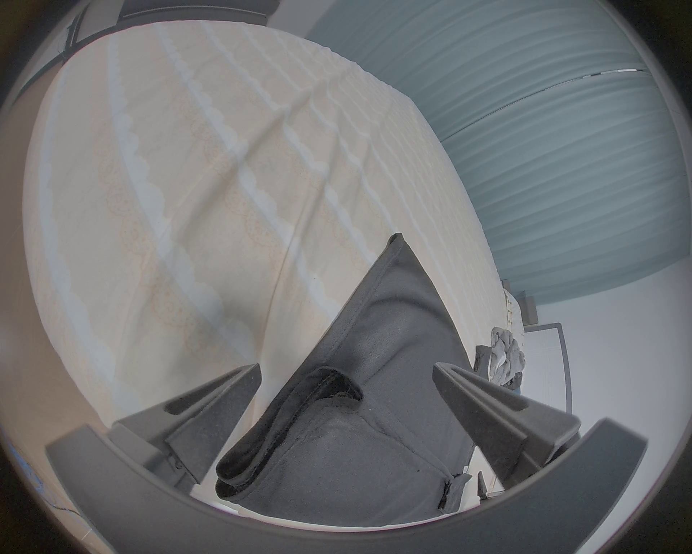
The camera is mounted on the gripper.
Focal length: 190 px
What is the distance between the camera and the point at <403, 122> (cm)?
46 cm
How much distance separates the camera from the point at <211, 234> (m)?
0.11 m
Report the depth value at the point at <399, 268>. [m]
0.22 m
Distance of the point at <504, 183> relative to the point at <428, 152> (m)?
1.07 m
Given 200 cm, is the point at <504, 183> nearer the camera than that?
Yes
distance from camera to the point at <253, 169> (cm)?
13 cm
